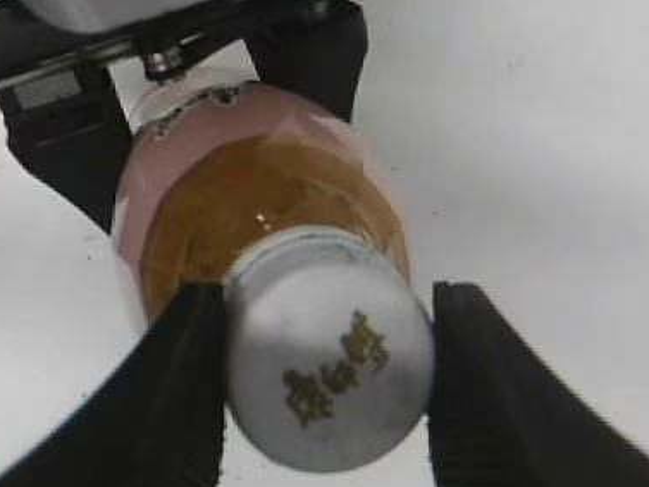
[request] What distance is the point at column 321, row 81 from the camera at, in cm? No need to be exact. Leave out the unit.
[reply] 20
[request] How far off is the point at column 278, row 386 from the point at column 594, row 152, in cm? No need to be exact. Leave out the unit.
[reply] 27
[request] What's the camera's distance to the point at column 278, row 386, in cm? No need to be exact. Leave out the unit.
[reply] 11
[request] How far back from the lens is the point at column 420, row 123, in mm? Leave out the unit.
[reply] 332
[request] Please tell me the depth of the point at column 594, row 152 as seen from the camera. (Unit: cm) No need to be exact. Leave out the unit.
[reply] 35
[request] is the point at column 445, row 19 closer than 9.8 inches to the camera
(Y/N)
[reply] N
